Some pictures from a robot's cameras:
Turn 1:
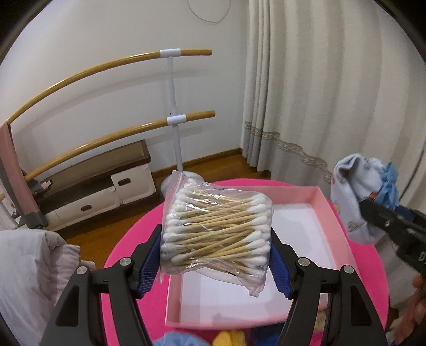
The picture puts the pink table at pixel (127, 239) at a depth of 28.9 centimeters.
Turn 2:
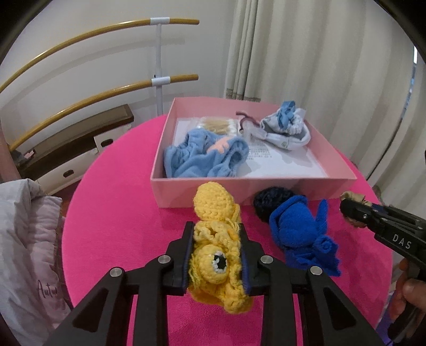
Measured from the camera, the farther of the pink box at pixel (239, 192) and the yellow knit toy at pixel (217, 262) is the pink box.
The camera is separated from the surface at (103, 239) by 16.7 centimeters.
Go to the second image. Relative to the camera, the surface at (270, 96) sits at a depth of 113.3 centimeters.
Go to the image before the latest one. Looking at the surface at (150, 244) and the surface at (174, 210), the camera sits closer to the surface at (150, 244).
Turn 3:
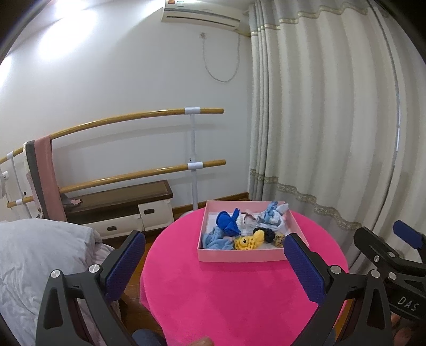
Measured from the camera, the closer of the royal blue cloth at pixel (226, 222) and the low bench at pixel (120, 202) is the royal blue cloth.
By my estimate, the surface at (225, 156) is 195.6 centimeters from the camera.
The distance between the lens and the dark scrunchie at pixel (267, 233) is 45.9 centimeters.
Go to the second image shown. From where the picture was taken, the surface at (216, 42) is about 118.1 centimeters away.
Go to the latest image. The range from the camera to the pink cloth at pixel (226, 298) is 30.9 centimeters.
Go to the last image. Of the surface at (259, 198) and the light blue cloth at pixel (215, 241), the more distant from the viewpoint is the surface at (259, 198).
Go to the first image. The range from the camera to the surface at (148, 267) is 7.5 centimeters.
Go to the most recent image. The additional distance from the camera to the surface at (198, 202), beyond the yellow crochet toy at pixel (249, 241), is 158.9 centimeters.
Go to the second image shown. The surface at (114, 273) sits 6.1 centimeters from the camera.
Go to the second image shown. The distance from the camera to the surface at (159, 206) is 20.6 centimeters.
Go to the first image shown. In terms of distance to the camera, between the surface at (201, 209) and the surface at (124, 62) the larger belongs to the surface at (124, 62).
